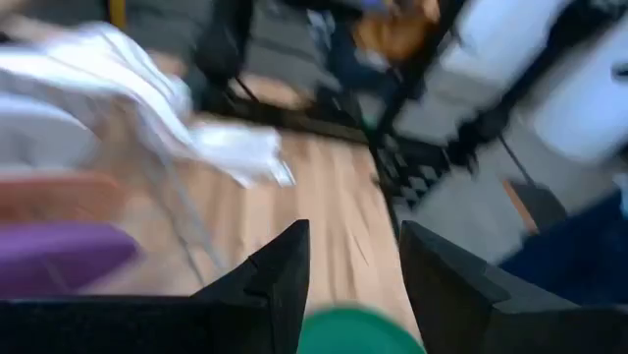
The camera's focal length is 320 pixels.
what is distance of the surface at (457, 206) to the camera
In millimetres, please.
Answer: About 1793 mm from the camera.
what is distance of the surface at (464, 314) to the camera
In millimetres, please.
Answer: About 64 mm from the camera.
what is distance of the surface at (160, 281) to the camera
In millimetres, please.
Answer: About 404 mm from the camera.
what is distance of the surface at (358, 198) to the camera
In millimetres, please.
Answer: About 632 mm from the camera.
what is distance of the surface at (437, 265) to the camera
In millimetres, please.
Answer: About 74 mm from the camera.
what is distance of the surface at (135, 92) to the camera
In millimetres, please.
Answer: About 403 mm from the camera.
